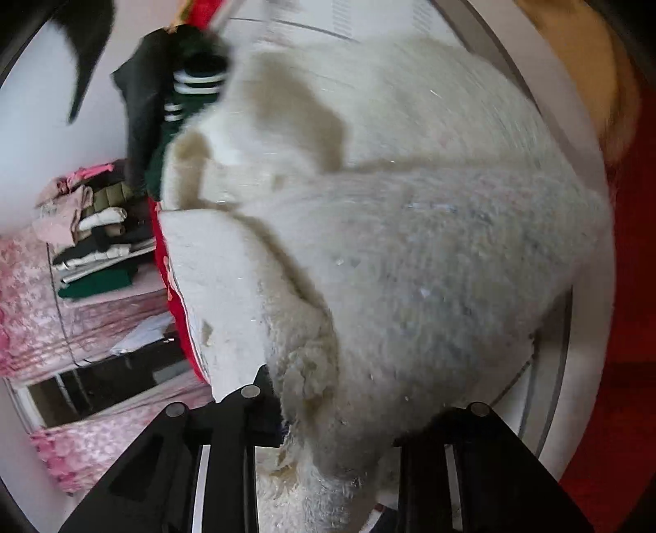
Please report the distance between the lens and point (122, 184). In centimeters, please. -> 134.3 centimeters
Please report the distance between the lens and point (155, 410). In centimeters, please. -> 163.8 centimeters
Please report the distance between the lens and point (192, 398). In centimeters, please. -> 185.4 centimeters
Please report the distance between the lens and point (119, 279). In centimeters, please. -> 144.9 centimeters
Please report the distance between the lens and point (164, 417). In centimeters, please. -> 6.3 centimeters
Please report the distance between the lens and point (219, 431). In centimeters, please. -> 6.2 centimeters
